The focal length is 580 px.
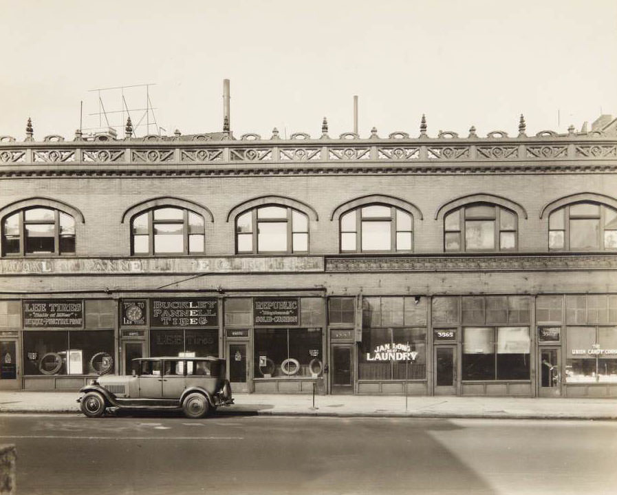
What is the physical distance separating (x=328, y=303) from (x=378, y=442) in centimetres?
837

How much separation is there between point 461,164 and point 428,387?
849 cm

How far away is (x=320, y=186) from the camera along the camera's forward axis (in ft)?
73.4

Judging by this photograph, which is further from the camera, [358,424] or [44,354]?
[44,354]

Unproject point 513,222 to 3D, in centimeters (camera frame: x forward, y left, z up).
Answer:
(2233, -786, 95)

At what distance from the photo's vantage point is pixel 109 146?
22.4m

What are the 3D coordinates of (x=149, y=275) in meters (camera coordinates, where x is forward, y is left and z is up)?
(22.25, 6.07, -1.05)

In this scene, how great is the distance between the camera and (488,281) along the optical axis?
868 inches

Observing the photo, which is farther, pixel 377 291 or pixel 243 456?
pixel 377 291

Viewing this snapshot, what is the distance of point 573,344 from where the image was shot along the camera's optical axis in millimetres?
21844

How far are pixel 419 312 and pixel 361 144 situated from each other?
676 cm

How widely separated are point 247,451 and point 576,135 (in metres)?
17.1

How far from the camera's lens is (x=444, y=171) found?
22.2 m

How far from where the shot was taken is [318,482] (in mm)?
10898

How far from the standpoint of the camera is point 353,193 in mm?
22297

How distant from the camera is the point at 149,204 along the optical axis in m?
22.5

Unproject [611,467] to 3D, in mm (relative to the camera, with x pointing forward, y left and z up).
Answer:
(12148, -6331, -4580)

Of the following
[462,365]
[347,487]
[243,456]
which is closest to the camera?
[347,487]

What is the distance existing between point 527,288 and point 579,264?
216 cm

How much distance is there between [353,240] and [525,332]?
7332 mm

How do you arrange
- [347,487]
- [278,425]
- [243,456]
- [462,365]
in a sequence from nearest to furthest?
[347,487] < [243,456] < [278,425] < [462,365]

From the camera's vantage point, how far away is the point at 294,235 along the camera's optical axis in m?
22.5
